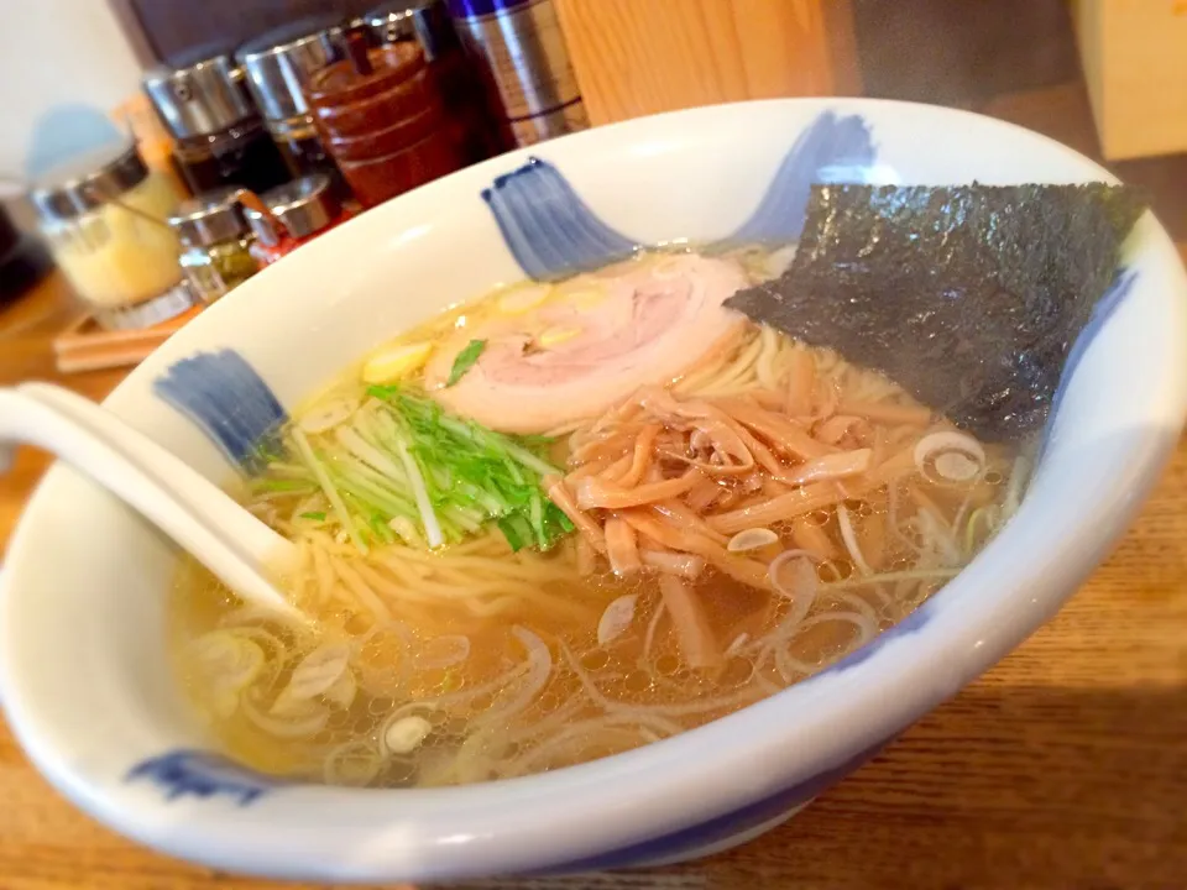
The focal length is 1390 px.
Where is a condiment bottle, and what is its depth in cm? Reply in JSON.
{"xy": [115, 235], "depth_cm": 62.5}
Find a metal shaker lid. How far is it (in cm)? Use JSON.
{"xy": [89, 181], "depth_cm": 61.3}
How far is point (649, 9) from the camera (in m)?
0.498
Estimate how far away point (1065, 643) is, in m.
0.365
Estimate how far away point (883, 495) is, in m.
0.387
